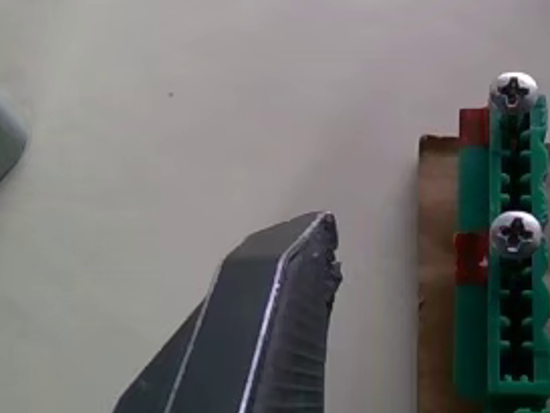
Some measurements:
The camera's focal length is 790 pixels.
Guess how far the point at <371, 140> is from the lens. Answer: 12.7 cm
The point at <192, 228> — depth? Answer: 12.7 cm
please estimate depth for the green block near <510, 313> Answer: 10.2 cm
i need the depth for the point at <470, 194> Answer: 11.3 cm
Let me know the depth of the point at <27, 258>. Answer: 13.0 cm
